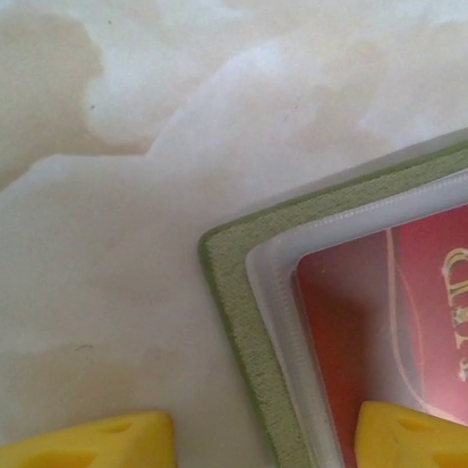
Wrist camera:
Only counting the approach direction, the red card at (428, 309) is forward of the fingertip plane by 16mm.
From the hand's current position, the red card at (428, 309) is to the right.
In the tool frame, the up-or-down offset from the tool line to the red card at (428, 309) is 18mm up.
